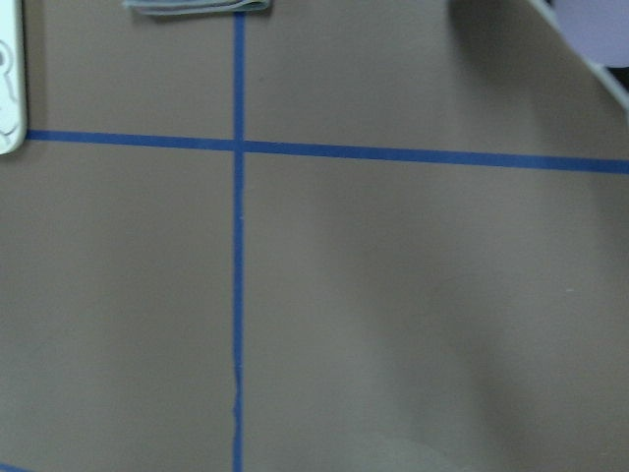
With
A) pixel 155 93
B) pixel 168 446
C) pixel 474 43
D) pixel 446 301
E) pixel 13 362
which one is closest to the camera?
pixel 474 43

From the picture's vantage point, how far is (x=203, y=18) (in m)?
0.389

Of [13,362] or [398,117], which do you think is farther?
[13,362]

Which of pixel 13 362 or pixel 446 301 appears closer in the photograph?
pixel 446 301

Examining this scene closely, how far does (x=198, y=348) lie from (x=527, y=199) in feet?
1.064

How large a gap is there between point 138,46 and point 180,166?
0.113 meters

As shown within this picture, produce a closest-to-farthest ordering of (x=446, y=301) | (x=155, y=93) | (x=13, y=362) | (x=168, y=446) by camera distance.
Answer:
(x=446, y=301) < (x=155, y=93) < (x=168, y=446) < (x=13, y=362)

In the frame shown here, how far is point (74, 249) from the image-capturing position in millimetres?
459

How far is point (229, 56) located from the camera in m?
0.389

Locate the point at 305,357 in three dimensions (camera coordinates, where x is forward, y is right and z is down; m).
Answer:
(0.417, -0.009, 0.113)

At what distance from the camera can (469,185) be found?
358mm

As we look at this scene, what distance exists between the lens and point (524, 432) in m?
0.379

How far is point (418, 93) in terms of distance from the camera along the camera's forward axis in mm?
357

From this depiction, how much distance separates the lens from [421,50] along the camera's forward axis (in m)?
0.351

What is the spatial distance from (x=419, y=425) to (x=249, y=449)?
0.170 metres

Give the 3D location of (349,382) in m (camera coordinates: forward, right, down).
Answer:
(0.410, 0.031, 0.133)

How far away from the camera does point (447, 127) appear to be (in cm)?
35.5

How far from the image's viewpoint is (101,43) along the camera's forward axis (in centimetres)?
41.6

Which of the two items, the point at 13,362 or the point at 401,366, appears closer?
the point at 401,366

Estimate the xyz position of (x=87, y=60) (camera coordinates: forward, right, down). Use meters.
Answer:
(0.422, -0.211, -0.162)

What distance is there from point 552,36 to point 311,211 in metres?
0.225

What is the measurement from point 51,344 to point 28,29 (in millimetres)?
320

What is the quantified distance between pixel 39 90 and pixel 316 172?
287mm
